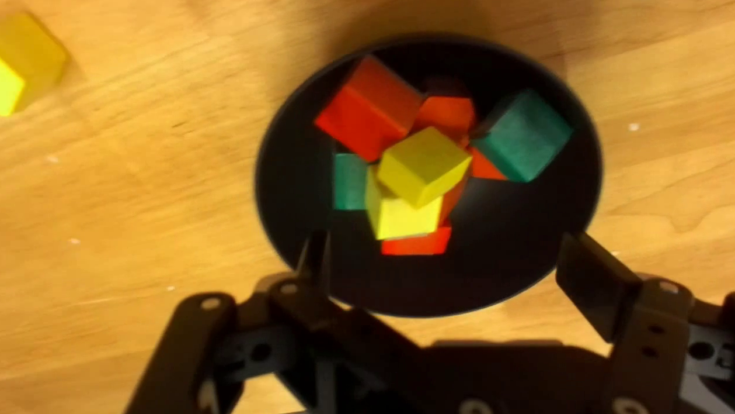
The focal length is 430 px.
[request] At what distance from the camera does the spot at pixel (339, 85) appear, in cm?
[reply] 20.6 centimetres.
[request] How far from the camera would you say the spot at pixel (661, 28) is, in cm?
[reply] 22.2 centimetres.
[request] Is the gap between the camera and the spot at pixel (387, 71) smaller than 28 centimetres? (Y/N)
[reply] Y.
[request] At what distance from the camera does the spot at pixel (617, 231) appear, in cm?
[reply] 30.5 centimetres.
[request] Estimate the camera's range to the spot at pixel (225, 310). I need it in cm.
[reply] 10.3 centimetres.
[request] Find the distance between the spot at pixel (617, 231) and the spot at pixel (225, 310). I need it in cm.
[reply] 29.4 centimetres.
